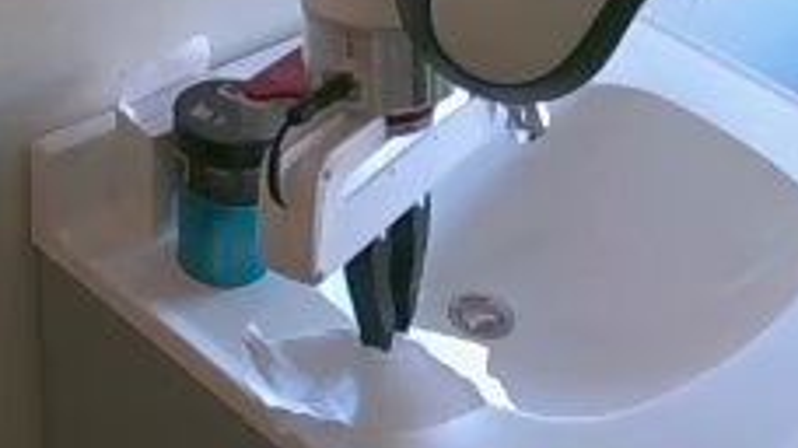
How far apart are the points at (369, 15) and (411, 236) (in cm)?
16.5
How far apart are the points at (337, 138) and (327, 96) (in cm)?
2.2
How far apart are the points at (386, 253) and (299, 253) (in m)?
0.095
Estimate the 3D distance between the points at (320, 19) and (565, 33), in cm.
17.5
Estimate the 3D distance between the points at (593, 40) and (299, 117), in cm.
17.0
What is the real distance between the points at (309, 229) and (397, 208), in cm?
8.4
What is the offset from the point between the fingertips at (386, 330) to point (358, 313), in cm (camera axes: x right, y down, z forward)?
-1.7, -1.0, -2.3
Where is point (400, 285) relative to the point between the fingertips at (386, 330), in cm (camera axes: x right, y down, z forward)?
0.8, -2.7, -1.4
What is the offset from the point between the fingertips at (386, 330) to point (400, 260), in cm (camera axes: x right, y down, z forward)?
0.8, -4.2, -2.4
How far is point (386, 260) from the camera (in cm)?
80.2
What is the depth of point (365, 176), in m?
0.741
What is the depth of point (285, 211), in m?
0.708
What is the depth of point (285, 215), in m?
0.709
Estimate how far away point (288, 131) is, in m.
0.687
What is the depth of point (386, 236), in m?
0.792
